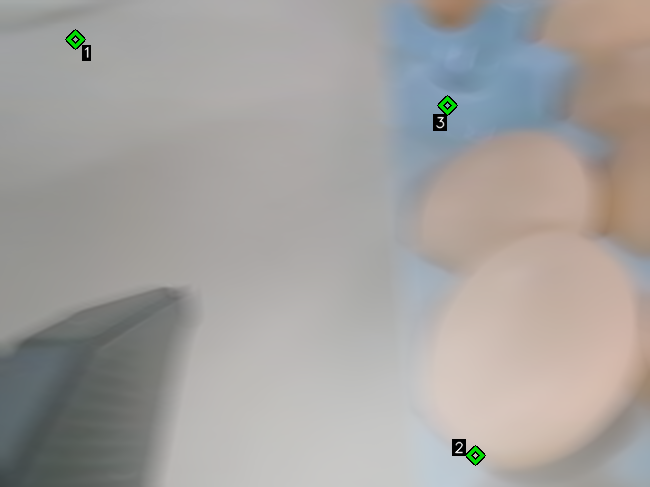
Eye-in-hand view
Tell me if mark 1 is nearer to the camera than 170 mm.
no
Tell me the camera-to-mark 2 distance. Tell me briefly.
Roughly 152 mm from the viewpoint.
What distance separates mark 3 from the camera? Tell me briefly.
About 242 mm.
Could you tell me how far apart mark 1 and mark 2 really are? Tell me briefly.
I get 248 mm.
